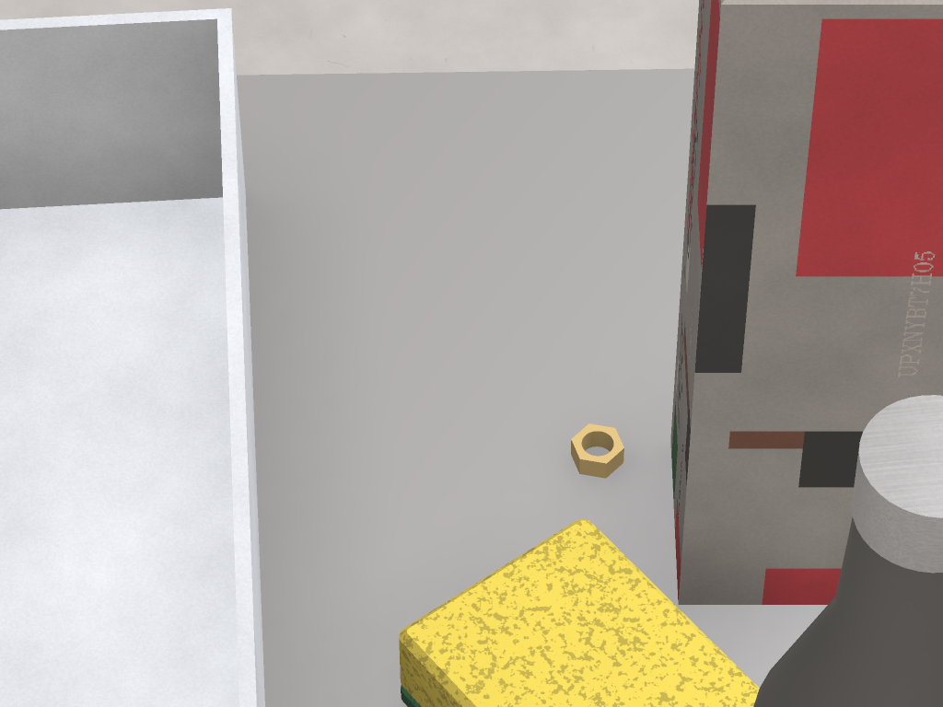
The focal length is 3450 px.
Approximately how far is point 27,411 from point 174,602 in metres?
0.079

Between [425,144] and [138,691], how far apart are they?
8.40 inches

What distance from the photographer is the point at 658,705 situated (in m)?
0.861

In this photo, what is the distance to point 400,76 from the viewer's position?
41.24 inches

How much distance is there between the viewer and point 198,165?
100.0cm

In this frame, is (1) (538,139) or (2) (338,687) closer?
(2) (338,687)

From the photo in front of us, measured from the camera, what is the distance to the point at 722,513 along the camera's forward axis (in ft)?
2.910

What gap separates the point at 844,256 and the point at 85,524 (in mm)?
237

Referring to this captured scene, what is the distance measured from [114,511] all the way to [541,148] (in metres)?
0.182

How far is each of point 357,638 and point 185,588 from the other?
4.8 cm

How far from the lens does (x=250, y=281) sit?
994mm

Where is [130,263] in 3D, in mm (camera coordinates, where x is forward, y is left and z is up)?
(994, 98, 26)

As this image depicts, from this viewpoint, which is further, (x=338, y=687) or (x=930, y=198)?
(x=338, y=687)

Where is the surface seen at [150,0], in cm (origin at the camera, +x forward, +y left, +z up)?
(217.9, 20.3, 22.3)

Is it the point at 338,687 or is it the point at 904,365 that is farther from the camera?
the point at 338,687

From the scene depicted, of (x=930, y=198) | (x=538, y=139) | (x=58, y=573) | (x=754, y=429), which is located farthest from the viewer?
(x=538, y=139)

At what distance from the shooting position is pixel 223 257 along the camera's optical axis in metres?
0.996

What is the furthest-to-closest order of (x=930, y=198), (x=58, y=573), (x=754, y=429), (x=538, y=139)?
(x=538, y=139) > (x=58, y=573) > (x=754, y=429) > (x=930, y=198)

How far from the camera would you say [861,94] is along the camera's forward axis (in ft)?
2.531

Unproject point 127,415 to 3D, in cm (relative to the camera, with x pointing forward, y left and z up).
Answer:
(95.7, 9.5, -1.7)

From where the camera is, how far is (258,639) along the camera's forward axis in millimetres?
861

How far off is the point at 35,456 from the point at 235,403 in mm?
103

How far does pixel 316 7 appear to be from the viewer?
2174mm
